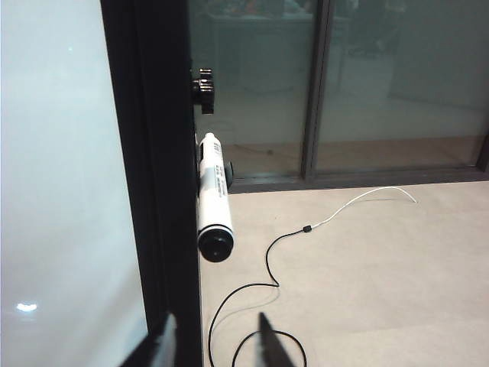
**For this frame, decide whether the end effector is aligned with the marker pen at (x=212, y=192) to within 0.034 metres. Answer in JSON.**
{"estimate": true}

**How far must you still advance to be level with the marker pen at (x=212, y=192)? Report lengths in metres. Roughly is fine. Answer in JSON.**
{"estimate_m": 0.08}

